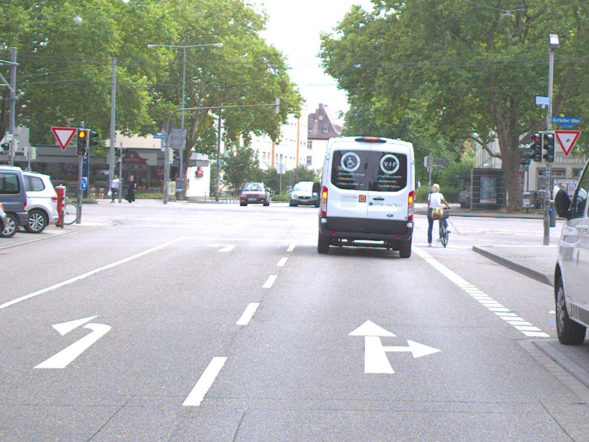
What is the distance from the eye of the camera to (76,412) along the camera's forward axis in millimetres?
10770

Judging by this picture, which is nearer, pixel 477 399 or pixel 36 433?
pixel 36 433

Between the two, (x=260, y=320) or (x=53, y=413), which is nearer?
(x=53, y=413)

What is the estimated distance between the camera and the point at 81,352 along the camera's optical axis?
14.3 metres

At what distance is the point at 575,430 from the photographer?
1015 centimetres

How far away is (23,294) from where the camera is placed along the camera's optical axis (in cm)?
2162

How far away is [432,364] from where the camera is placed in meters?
13.8

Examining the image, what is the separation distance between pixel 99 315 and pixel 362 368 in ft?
18.6

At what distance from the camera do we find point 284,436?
9785 mm

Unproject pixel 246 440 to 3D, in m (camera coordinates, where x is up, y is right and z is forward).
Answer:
(-1.31, -0.29, 9.74)

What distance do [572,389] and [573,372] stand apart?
1200 mm

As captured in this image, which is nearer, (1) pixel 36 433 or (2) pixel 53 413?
(1) pixel 36 433

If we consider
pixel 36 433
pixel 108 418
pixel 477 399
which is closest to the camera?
pixel 36 433

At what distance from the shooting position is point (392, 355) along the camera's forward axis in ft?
47.2

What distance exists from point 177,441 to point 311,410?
5.18ft

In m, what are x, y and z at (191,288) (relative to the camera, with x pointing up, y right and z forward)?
(-0.94, -1.45, 22.68)

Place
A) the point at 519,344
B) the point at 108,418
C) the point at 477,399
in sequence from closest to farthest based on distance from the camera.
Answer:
the point at 108,418, the point at 477,399, the point at 519,344

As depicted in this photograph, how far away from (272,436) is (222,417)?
2.89ft

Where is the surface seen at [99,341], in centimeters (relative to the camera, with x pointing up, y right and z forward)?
(-112, -183, 1525)

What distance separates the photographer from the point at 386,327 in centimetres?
1728

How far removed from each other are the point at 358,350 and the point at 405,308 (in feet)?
17.1

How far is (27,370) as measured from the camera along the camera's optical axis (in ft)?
42.5

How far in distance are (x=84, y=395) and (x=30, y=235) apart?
29.7 meters
